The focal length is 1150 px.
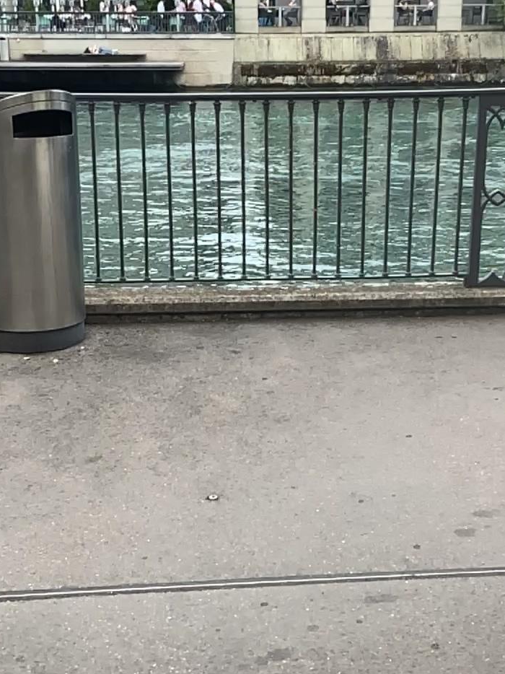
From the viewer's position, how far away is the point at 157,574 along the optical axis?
127 inches

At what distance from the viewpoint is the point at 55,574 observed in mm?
3224

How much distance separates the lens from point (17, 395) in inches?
185

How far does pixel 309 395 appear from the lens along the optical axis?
4.65 meters

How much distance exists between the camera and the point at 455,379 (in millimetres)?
4792

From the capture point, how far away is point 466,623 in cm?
291

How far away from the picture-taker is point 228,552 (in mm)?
3339

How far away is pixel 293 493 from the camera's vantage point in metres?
3.74
